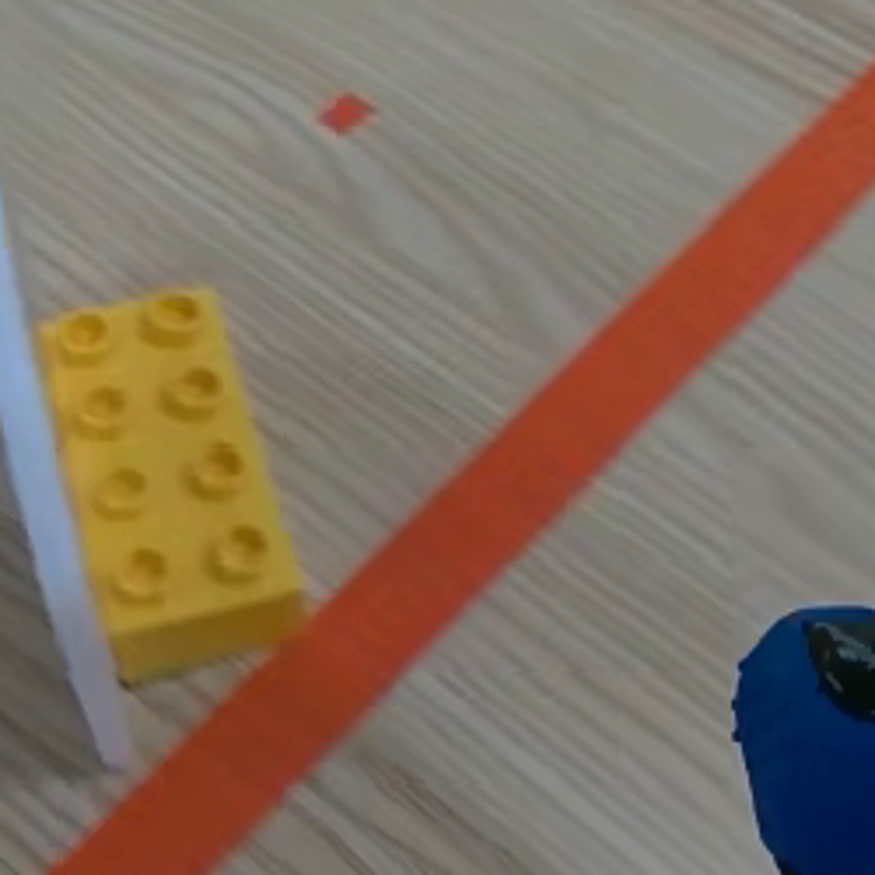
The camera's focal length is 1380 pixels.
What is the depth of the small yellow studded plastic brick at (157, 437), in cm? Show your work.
Actual size ≈ 6.2 cm
Endpoints: (121, 306), (217, 657)
Size in pixels = √((217 − 121)² + (657 − 306)²) = 364 px
Depth = focal length × actual size ÷ size in pixels = 1380 × 6.2 ÷ 364 = 23.5 cm
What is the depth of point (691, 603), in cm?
23.4
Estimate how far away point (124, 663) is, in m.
0.223
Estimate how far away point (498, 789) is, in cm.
22.2
